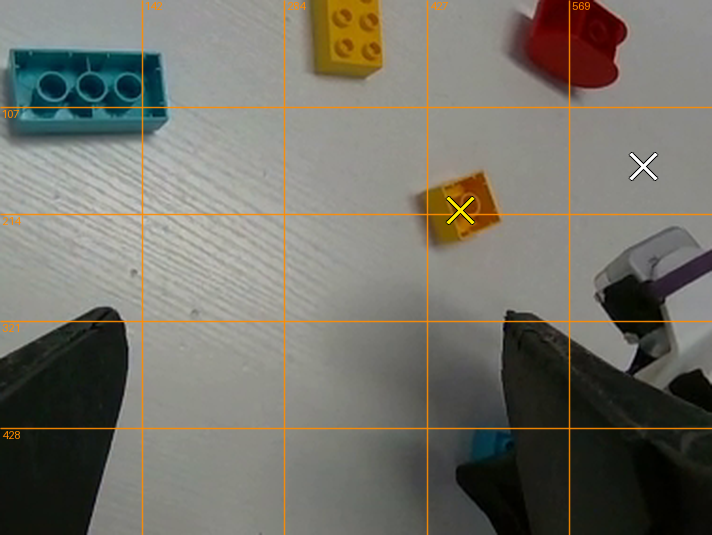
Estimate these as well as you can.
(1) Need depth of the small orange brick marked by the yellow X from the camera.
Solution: approximately 0.403m
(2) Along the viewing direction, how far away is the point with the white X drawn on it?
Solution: approximately 0.511m
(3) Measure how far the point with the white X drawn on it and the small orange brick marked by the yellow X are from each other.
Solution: approximately 0.181m
